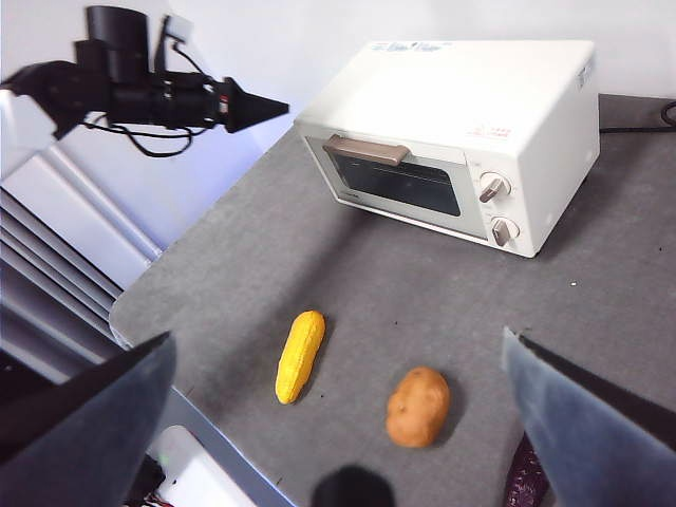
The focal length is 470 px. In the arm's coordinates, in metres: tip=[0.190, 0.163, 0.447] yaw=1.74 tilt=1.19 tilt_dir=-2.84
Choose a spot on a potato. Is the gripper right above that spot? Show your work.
Potato: pixel (418, 404)
Spot straight below the gripper: below the image
Offset right in the image ≈ -0.037 m
Offset up in the image ≈ 0.177 m
Image right, in the arm's axes = (cos(yaw), sin(yaw)) = (cos(1.74), sin(1.74)) = (-0.168, 0.986)
Image up, in the arm's axes = (-sin(yaw), cos(yaw)) = (-0.986, -0.168)
Move = offset right · image right + offset up · image up = -0.037 · (-0.168, 0.986) + 0.177 · (-0.986, -0.168) = (-0.168, -0.066) m
Target = tip + move = (0.190, 0.163) + (-0.168, -0.066) = (0.022, 0.097) m
Distance to move = √((-0.168)² + (-0.066)²) = 0.180 m
Lined up (within 0.02 m)? 0.180 ≥ 0.02, so no
